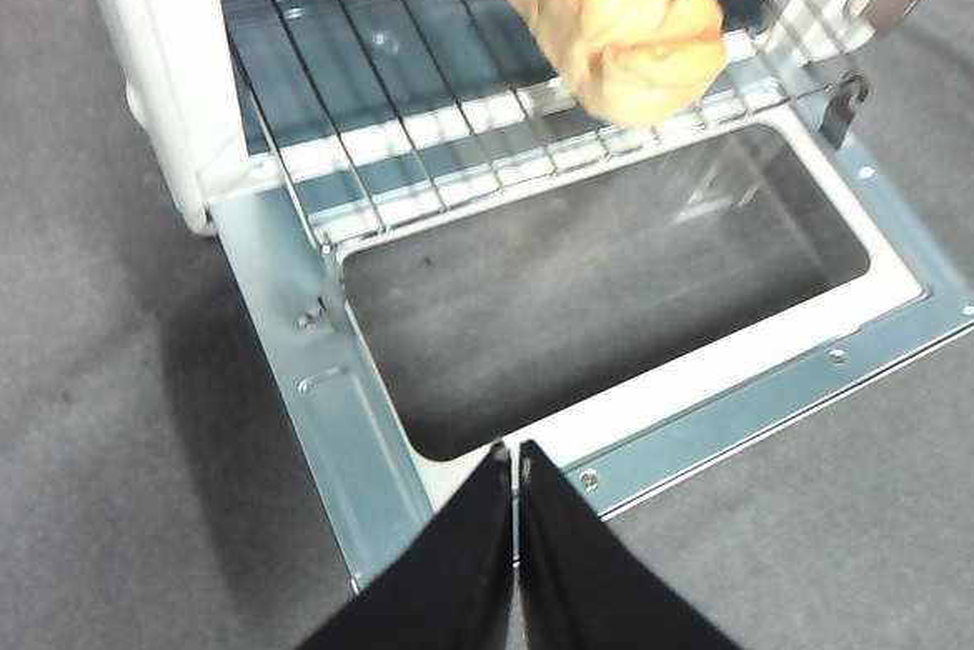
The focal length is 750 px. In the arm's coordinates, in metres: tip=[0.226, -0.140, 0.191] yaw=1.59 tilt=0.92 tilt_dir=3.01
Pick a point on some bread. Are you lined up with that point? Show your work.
Bread: pixel (631, 40)
Spot straight below the gripper: (432, 596)
Offset right in the picture ≈ 0.051 m
Offset up in the picture ≈ 0.164 m
Picture right, in the arm's axes = (cos(yaw), sin(yaw)) = (cos(1.59), sin(1.59)) = (-0.019, 1.000)
Picture up, in the arm's axes = (-sin(yaw), cos(yaw)) = (-1.000, -0.019)
Move = offset right × picture right + offset up × picture up = 0.051 × (-0.019, 1.000) + 0.164 × (-1.000, -0.019) = (-0.165, 0.048) m
New position = tip + move = (0.226, -0.140) + (-0.165, 0.048) = (0.061, -0.092) m
Distance to move = √((-0.165)² + 0.048²) = 0.172 m
Lined up (within 0.02 m)? 0.172 ≥ 0.02, so no
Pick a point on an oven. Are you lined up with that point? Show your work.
Oven: pixel (473, 264)
Spot straight below the gripper: (432, 596)
Offset right in the picture ≈ 0.011 m
Offset up in the picture ≈ 0.138 m
Picture right, in the arm's axes = (cos(yaw), sin(yaw)) = (cos(1.59), sin(1.59)) = (-0.019, 1.000)
Picture up, in the arm's axes = (-sin(yaw), cos(yaw)) = (-1.000, -0.019)
Move = offset right × picture right + offset up × picture up = 0.011 × (-0.019, 1.000) + 0.138 × (-1.000, -0.019) = (-0.138, 0.008) m
New position = tip + move = (0.226, -0.140) + (-0.138, 0.008) = (0.088, -0.132) m
Distance to move = √((-0.138)² + 0.008²) = 0.138 m
Lined up (within 0.02 m)? 0.138 ≥ 0.02, so no
